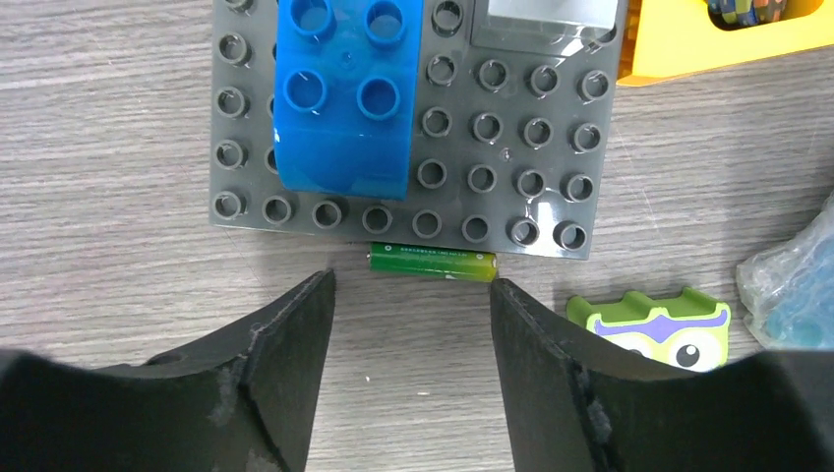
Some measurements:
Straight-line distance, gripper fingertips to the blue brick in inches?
3.3 inches
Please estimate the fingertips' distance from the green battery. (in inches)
0.6 inches
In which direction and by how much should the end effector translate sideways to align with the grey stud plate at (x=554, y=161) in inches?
1.8 inches to the right
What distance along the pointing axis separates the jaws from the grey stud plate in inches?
1.0 inches
